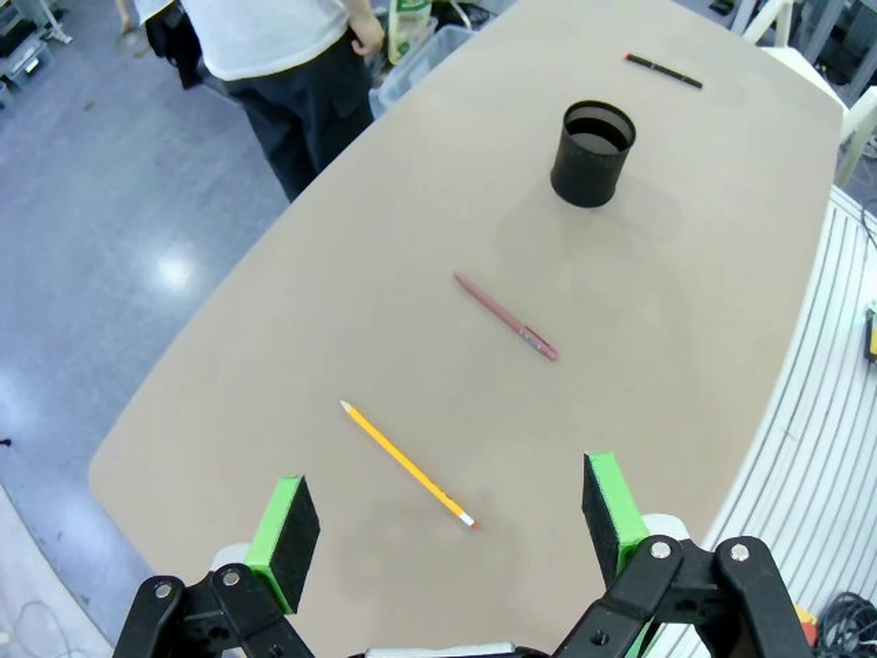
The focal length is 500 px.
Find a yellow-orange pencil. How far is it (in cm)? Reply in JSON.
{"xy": [407, 464], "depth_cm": 47.0}
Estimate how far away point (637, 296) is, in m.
0.522
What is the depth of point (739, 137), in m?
0.598
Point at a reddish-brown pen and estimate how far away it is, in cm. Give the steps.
Pixel: (507, 314)
Edges: (455, 274), (557, 359)
Size in pixels = √((557 - 455)² + (359 - 274)²) = 133 px
Actual size ≈ 14.1 cm
Distance = focal length · actual size / size in pixels = 500 · 14.1 / 133 = 53.0 cm
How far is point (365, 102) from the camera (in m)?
1.003
